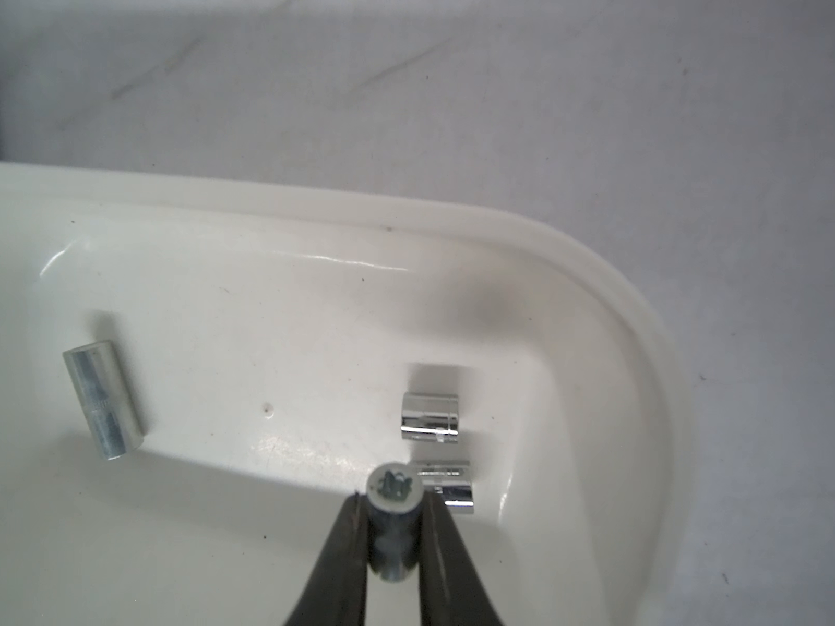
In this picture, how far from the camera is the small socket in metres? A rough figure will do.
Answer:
0.08 meters
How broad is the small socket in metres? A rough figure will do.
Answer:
0.01 meters
